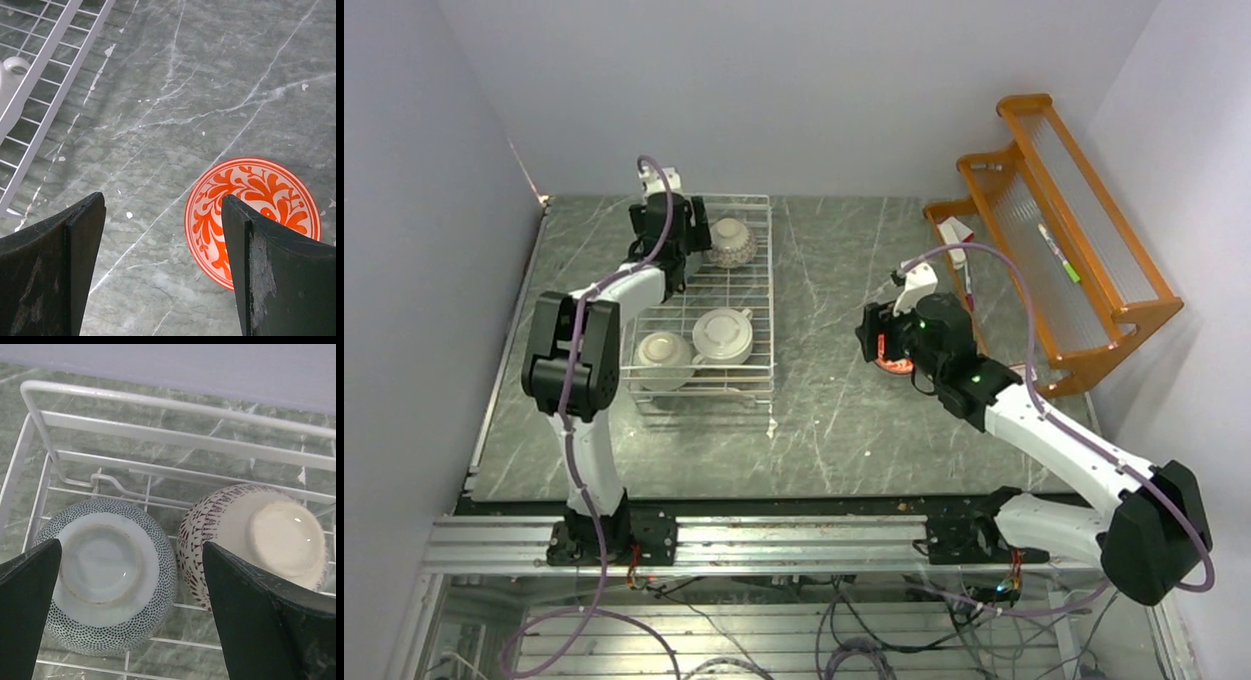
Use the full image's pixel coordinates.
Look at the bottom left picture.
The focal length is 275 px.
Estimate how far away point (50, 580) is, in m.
0.14
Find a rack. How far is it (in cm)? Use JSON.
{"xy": [120, 396], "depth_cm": 14.8}
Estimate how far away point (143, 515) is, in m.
0.19
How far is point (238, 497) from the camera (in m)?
0.19
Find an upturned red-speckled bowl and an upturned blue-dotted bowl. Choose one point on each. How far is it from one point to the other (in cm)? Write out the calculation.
Upturned red-speckled bowl: pixel (259, 541), depth ≈ 16.8 cm
Upturned blue-dotted bowl: pixel (102, 586), depth ≈ 15.5 cm
Gap in the image plane ≈ 9.8 cm
Depth gap = 16.8 − 15.5 = 1.3 cm
Straight-line distance = √(gap in the image plane² + depth gap²) = √(9.8² + 1.3²) = 9.9 cm
